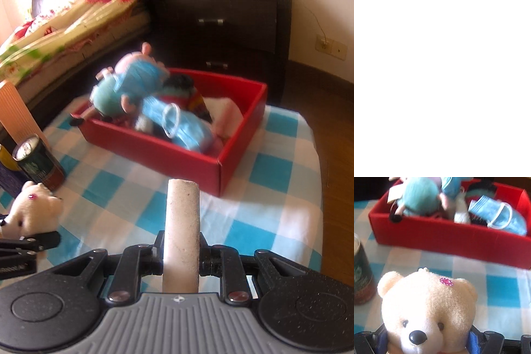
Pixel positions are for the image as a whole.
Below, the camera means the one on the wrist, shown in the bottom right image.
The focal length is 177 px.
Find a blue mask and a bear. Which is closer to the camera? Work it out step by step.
Blue mask: pixel (500, 216), depth ≈ 23.0 cm
Bear: pixel (427, 313), depth ≈ 11.0 cm
Compare the depths: 11.0 < 23.0
Closer to the camera: bear
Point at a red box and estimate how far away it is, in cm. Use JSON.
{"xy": [453, 241], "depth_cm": 26.4}
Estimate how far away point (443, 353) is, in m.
0.115
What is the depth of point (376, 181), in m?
0.685
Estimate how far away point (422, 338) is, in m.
0.097
